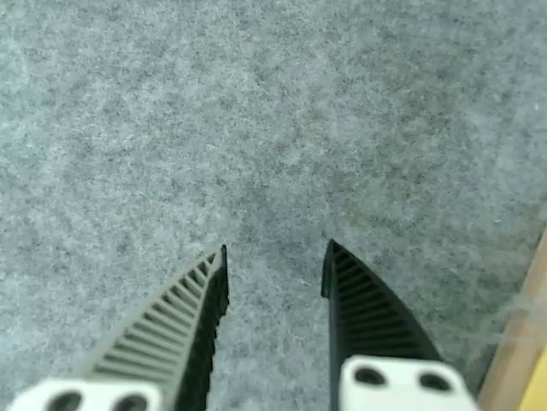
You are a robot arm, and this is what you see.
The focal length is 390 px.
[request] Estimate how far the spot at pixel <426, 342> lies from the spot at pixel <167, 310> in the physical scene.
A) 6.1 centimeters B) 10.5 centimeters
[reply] A
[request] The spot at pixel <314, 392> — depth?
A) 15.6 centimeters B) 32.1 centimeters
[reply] A
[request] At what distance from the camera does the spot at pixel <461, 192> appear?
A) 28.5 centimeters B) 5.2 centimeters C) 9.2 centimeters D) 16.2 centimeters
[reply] D
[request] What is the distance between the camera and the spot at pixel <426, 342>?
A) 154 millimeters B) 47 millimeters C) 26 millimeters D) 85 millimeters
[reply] D
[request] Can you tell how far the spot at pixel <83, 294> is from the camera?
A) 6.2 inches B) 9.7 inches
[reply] A
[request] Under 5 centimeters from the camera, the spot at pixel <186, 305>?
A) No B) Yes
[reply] A
